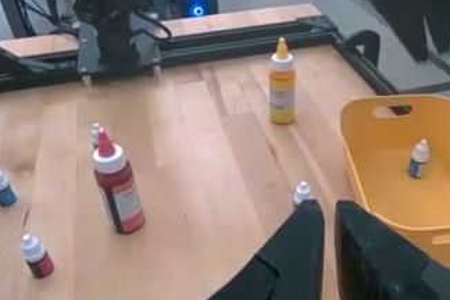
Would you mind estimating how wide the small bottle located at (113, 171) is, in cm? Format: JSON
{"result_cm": 3.4}

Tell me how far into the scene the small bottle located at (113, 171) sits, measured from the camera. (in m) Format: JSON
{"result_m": 0.422}

